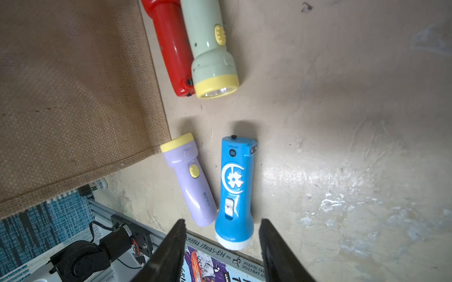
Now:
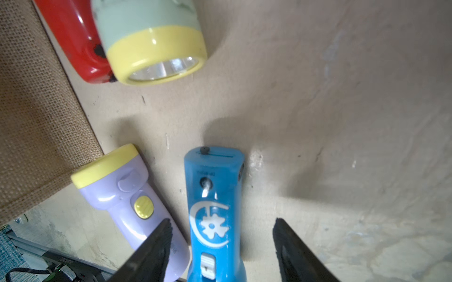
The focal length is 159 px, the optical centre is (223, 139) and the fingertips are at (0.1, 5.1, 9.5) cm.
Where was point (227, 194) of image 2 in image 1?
[244, 160]
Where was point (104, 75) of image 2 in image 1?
[186, 93]
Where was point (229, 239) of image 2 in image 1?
[243, 190]
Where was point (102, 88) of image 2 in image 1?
[178, 99]
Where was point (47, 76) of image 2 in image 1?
[150, 91]
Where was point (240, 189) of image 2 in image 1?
[253, 163]
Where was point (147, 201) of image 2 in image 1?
[196, 167]
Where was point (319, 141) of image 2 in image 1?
[301, 136]
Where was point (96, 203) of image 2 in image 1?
[169, 163]
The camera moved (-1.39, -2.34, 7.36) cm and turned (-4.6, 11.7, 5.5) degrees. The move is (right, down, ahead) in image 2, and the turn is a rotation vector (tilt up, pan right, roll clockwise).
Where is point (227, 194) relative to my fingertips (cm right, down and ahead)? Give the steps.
In image 1: (244, 160)
Lens distortion: small
Without the rotation = (244, 160) rotated by (4.6, -11.7, -5.5) degrees = (213, 146)
Shift in y = 146 - 194 = -48 px
Pixels from centre = 146 - 139 = 7 px
Depth = (focal length · move down - pixels from centre · move ahead) / shift = (159 · (-2.34) - 7 · 7.36) / (-48) = (-372.06 - 51.52) / (-48) = -423.58 / (-48) = 8.8 cm
Right of the camera ≈ 0.2 cm
Down from the camera ≈ 2.9 cm
From the fingertips = (right, down, depth) - fingertips = (0.2, 2.9, 8.8) - (0.1, 5.1, 9.5) = (0.1, -2.2, -0.7) cm
If I closed now, would that point be between the fingertips? no
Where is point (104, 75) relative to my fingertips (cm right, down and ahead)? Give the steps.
In image 1: (186, 93)
Lens distortion: small
Without the rotation = (186, 93) rotated by (4.6, -11.7, -5.5) degrees = (142, 80)
Shift in x = 142 - 104 = 38 px
Pixels from centre = 142 - 223 = -81 px
Depth = (focal length · move right - pixels from centre · move ahead) / shift = (159 · (-1.39) - (-81) · 7.36) / 38 = (-221.01 - (-596.16)) / 38 = 375.15 / 38 = 9.9 cm
Right of the camera ≈ -7.4 cm
Down from the camera ≈ -3.7 cm
From the fingertips = (right, down, depth) - fingertips = (-7.4, -3.7, 9.9) - (0.1, 5.1, 9.5) = (-7.5, -8.8, 0.4) cm
If I closed now, would that point be between the fingertips? no
